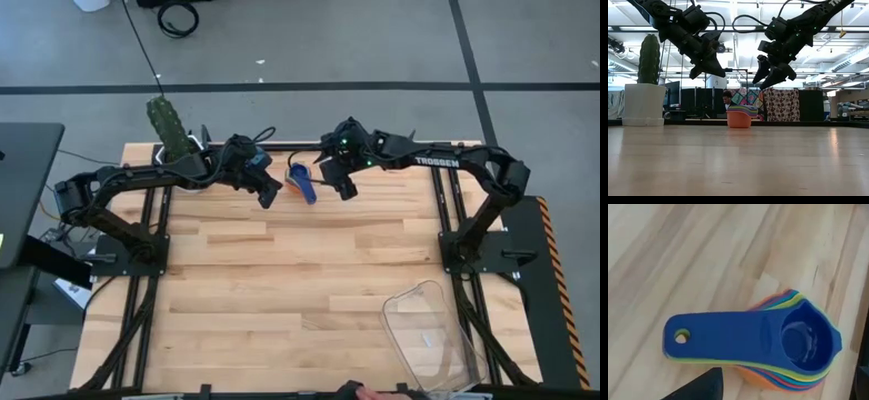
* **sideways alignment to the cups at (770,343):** 0.008 m to the left.
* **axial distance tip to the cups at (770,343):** 0.071 m.
